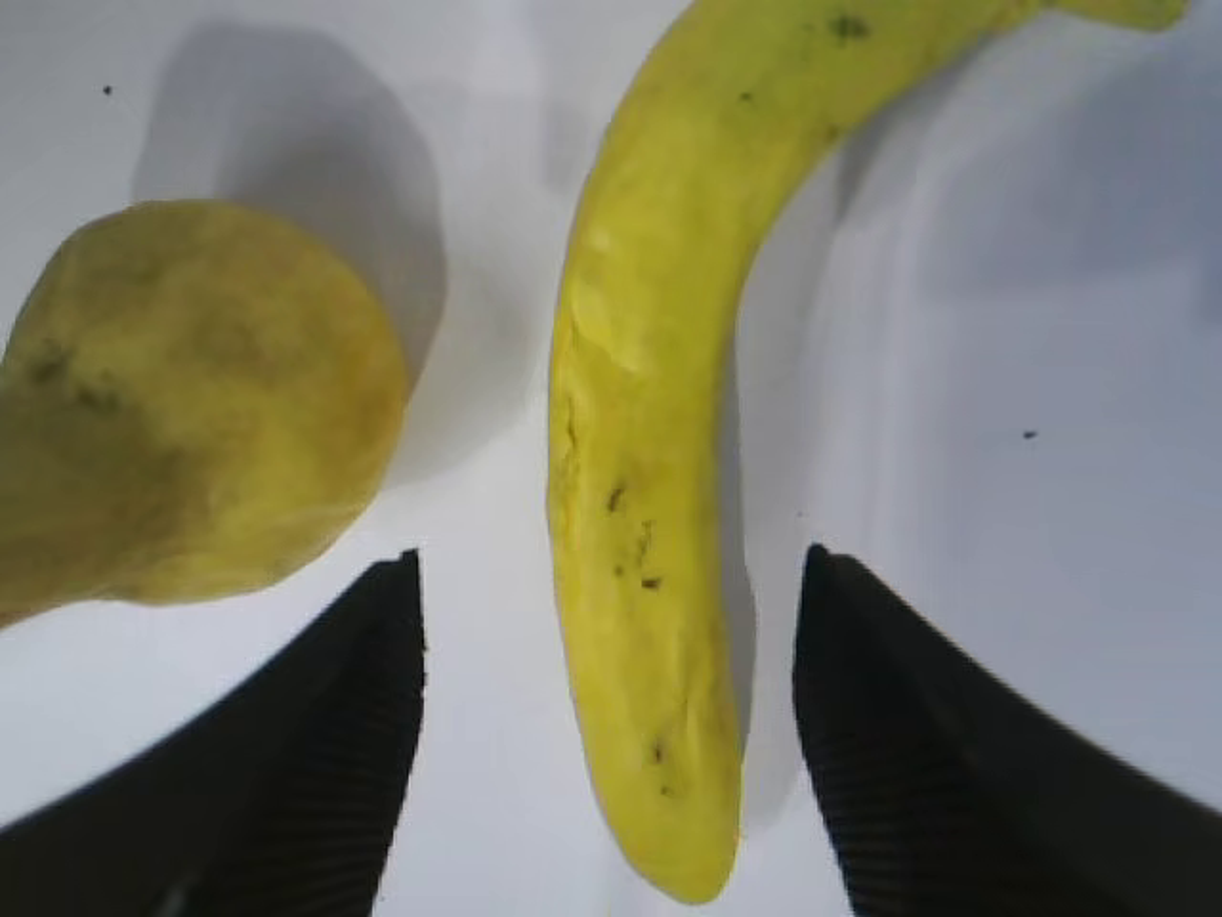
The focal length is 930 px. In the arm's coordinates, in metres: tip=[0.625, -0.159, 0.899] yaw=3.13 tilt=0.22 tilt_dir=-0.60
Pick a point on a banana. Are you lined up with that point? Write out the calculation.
Banana: at (642, 516)
Going straight down, the gripper lands at: (644, 504)
Error right in the picture ≈ 0.000 m
Error up in the picture ≈ -0.002 m
Picture right, in the arm's axes = (cos(yaw), sin(yaw)) = (cos(3.13), sin(3.13)) = (-1.000, 0.012)
Picture up, in the arm's axes = (-sin(yaw), cos(yaw)) = (-0.012, -1.000)
Move = error right × picture right + error up × picture up = 0.000 × (-1.000, 0.012) + (-0.002) × (-0.012, -1.000) = (0.000, 0.002) m
Target = tip + move = (0.625, -0.159) + (0.000, 0.002) = (0.625, -0.157) m
Length of the move = √(0.000² + 0.002²) = 0.002 m
Lined up (within 0.02 m)? 0.002 < 0.02, so yes
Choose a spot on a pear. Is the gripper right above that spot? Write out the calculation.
Pear: at (189, 438)
Going straight down, the gripper lands at: (644, 504)
Error right in the picture ≈ -0.066 m
Error up in the picture ≈ 0.016 m
Picture right, in the arm's axes = (cos(yaw), sin(yaw)) = (cos(3.13), sin(3.13)) = (-1.000, 0.012)
Picture up, in the arm's axes = (-sin(yaw), cos(yaw)) = (-0.012, -1.000)
Move = error right × picture right + error up × picture up = -0.066 × (-1.000, 0.012) + 0.016 × (-0.012, -1.000) = (0.066, -0.017) m
Target = tip + move = (0.625, -0.159) + (0.066, -0.017) = (0.691, -0.176) m
Length of the move = √(0.066² + (-0.017)²) = 0.068 m
Lined up (within 0.02 m)? 0.068 ≥ 0.02, so no
